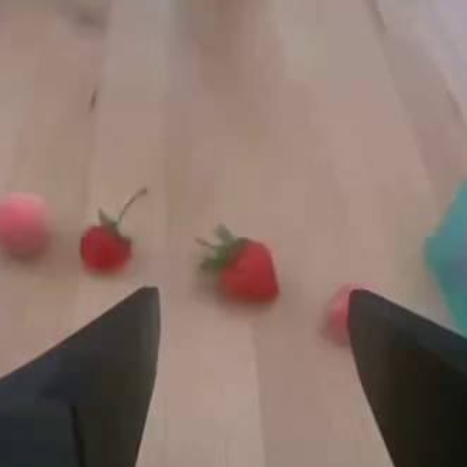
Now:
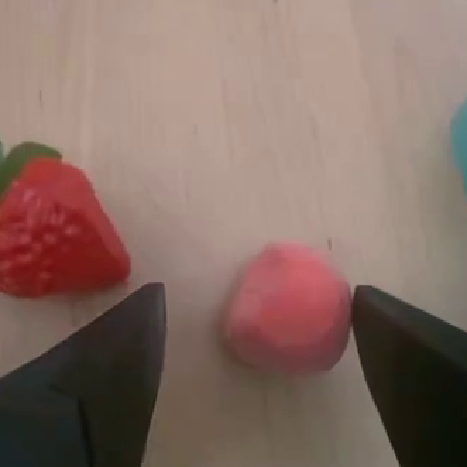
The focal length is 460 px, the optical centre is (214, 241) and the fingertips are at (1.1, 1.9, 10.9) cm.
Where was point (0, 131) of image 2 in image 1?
[233, 232]
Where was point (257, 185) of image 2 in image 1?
[331, 265]
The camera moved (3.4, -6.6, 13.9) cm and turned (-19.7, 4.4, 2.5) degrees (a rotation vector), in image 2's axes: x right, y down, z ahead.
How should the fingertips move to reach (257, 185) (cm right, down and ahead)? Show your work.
In image 1: (331, 265)
Lens distortion: small
Corrected for the turn = (331, 265) rotated by (19.7, -4.4, -2.5) degrees = (295, 99)
Shift in y = 99 - 185 = -86 px
Pixels from centre = 99 - 241 = -142 px
Depth = (focal length × move down - pixels from centre × move ahead) / shift = (460 × (-6.6) - (-142) × 13.9) / (-86) = (-3036 - (-1973.8)) / (-86) = -1062.2 / (-86) = 12.4 cm
Right of the camera = (x - centre x) × depth / focal length = (257 - 214) × 12.4 / 460 = 1.2 cm
Down from the camera = (y - centre y) × depth / focal length = (185 - 241) × 12.4 / 460 = -1.5 cm
From the fingertips = (right, down, depth) - fingertips = (1.2, -1.5, 12.4) - (1.1, 1.9, 10.9) = (0.1, -3.4, 1.5) cm
Between the fingers? no
